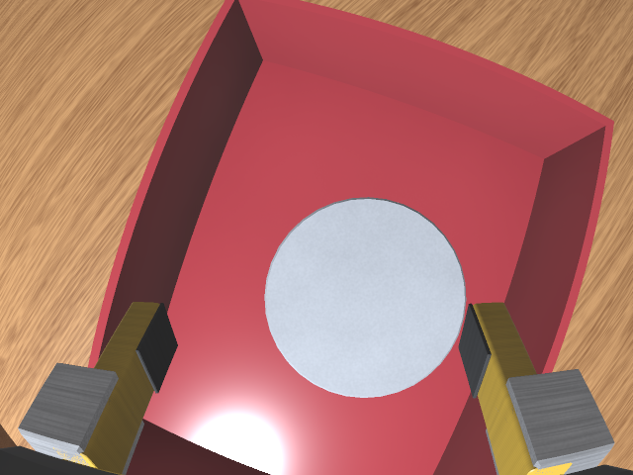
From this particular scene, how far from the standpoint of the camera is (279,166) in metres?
0.192

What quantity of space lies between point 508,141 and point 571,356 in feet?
0.391

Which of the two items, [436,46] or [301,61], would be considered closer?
[436,46]

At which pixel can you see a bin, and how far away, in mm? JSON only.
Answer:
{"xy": [305, 146], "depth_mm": 192}

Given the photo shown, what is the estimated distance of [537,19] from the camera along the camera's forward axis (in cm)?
19.1

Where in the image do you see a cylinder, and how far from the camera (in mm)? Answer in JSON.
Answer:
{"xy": [365, 297], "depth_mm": 109}

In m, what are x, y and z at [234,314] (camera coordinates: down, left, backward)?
(0.037, 0.039, -0.189)

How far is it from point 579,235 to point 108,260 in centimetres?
22.4

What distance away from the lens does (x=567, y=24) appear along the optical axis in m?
0.189

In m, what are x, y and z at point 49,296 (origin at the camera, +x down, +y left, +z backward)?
(0.035, 0.158, -0.201)

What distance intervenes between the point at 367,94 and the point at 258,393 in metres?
0.157

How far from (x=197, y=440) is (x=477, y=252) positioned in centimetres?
17.2

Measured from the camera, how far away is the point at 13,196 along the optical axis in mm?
207

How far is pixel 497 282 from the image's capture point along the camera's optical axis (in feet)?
0.594

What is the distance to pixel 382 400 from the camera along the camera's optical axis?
0.182 meters

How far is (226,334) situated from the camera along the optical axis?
0.189 m

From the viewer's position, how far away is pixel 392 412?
181 mm
